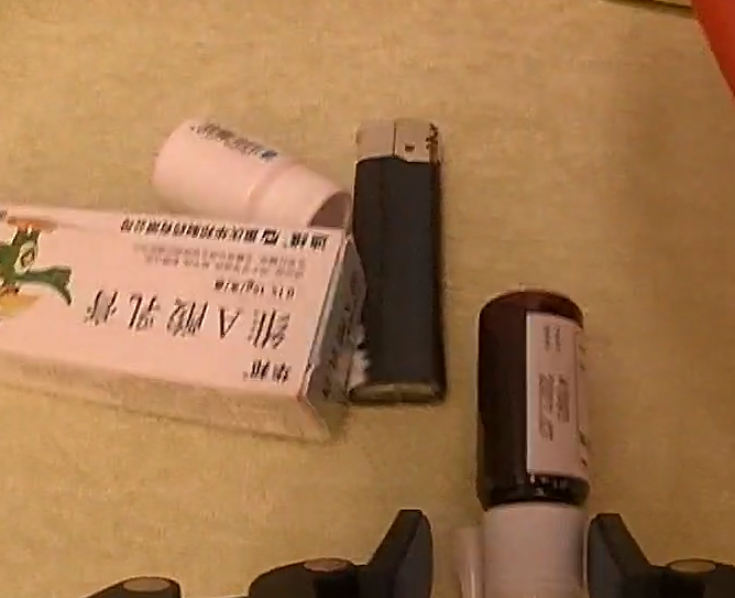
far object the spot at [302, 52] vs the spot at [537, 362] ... spot at [302, 52]
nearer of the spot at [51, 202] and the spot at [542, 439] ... spot at [542, 439]
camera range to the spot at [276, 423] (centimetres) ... 18.7
